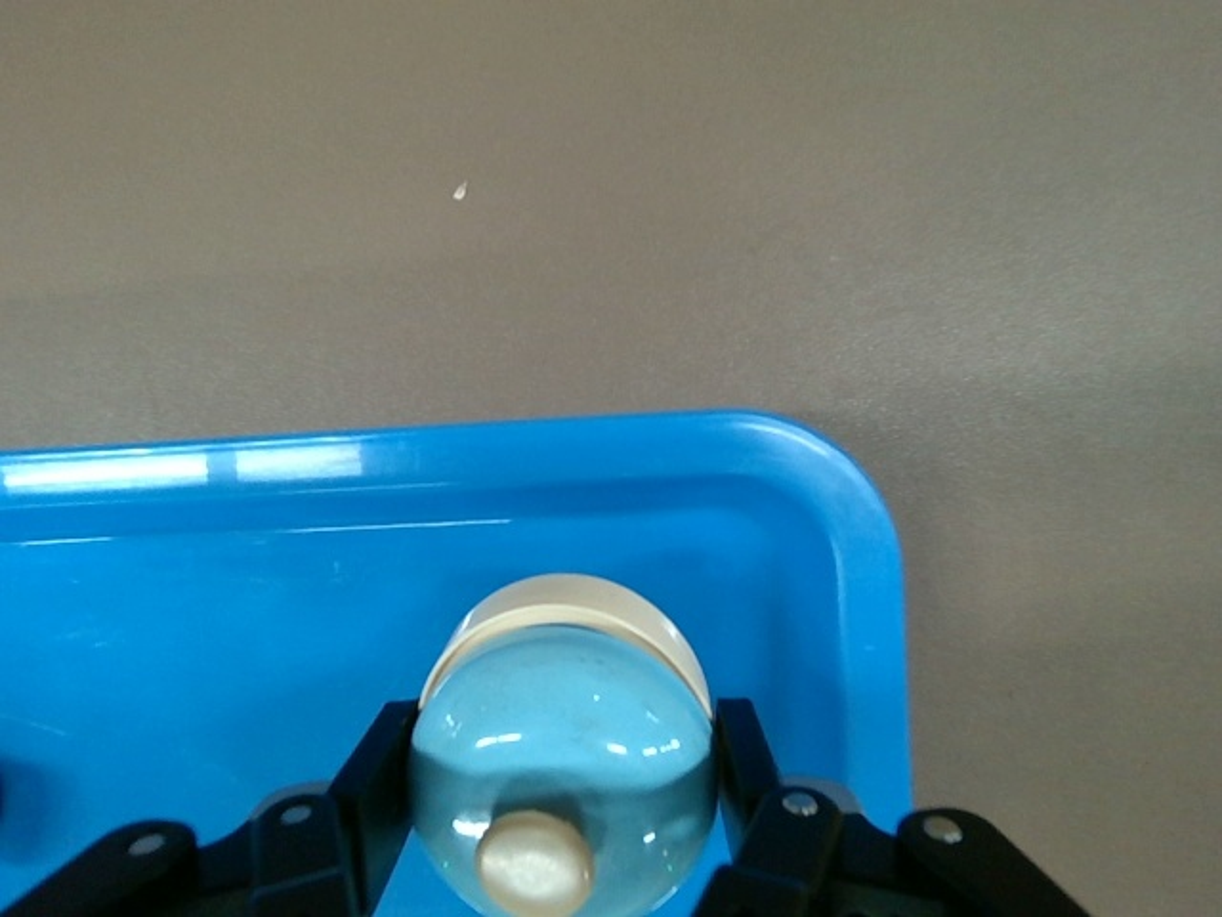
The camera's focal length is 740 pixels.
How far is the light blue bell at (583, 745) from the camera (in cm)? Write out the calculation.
Physical size ≈ 5.4 cm
Opposite edges: (411, 745), (715, 745)
Apparent size = 715 - 411 = 304 px
Distance from the camera = focal length · physical size / apparent size = 740 · 5.4 / 304 = 13.1 cm
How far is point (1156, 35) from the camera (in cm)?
17.9
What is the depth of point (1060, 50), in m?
0.181
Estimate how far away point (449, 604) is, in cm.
19.6
